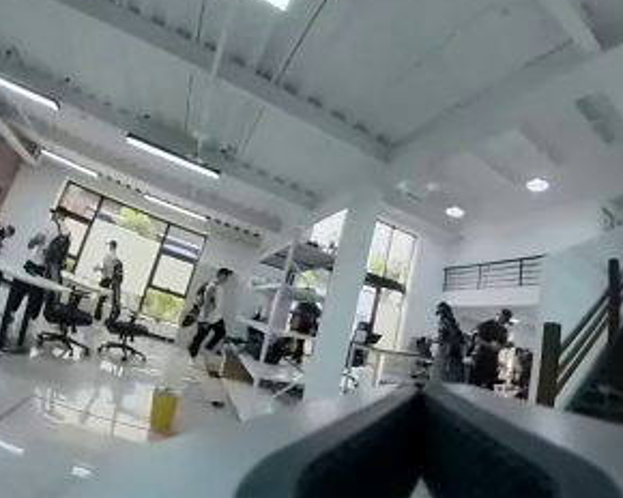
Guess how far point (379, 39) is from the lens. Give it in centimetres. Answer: Approximately 179.4 centimetres.
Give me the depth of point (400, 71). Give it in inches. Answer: Close to 78.0 inches.
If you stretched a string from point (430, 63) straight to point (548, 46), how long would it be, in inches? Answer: Approximately 30.0 inches.
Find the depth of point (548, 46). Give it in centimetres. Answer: Around 129.7 centimetres.
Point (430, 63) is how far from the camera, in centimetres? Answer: Point (430, 63) sits about 181.3 centimetres away.
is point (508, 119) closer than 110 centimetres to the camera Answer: no
